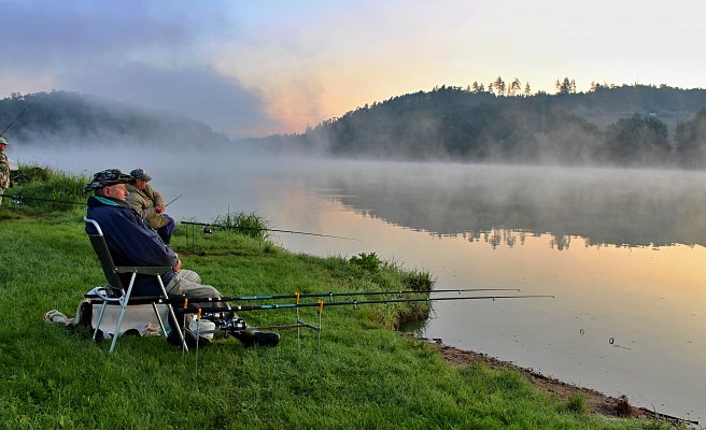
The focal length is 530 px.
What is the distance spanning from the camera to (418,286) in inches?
457

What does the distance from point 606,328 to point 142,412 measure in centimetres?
836

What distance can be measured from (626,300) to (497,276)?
10.1 ft

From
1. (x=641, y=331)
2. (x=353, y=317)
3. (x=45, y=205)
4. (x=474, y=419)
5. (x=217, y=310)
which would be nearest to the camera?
(x=474, y=419)

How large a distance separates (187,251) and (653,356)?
826cm

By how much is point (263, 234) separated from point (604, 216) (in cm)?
2044

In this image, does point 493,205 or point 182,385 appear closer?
point 182,385

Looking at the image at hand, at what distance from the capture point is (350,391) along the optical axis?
4277 millimetres

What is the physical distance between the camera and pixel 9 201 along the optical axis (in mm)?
13039

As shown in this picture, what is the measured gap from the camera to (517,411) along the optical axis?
4.24 meters

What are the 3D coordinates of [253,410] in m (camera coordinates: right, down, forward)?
(-0.71, 1.40, 3.81)

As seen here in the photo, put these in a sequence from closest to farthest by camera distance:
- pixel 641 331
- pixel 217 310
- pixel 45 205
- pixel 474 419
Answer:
pixel 474 419 < pixel 217 310 < pixel 641 331 < pixel 45 205

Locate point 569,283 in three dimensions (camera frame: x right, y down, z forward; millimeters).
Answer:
(5300, 1670, 12992)

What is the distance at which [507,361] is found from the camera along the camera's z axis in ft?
24.8

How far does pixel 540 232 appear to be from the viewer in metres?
21.6

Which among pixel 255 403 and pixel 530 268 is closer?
pixel 255 403

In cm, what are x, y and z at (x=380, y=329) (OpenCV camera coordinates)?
(36, 150, 696)

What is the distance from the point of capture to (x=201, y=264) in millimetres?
9070

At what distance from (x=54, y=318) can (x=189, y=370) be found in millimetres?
1658

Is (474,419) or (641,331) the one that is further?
(641,331)

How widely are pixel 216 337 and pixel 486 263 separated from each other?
445 inches

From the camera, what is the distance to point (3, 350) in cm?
425

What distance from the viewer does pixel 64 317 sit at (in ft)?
16.6
